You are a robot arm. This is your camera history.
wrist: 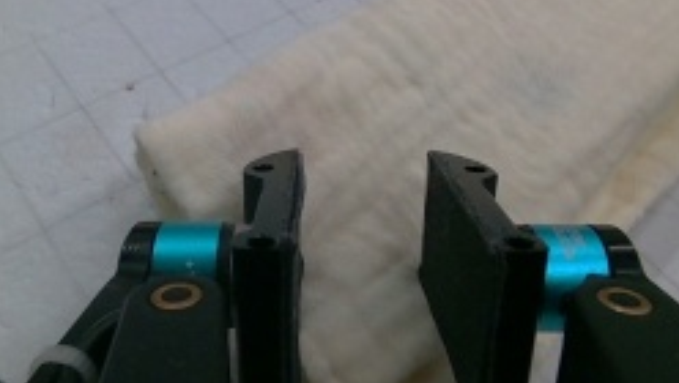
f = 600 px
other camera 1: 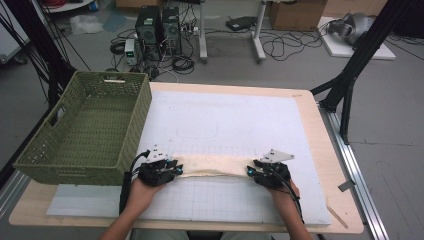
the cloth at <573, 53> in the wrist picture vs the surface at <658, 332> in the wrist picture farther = cloth at <573, 53> in the wrist picture
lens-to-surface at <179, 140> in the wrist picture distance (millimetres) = 103
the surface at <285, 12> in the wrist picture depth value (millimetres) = 159
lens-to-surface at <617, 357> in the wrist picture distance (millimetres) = 63
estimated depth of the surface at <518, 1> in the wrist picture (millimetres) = 164
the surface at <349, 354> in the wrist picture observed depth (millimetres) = 91
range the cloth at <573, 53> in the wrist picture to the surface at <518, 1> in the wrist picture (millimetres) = 23
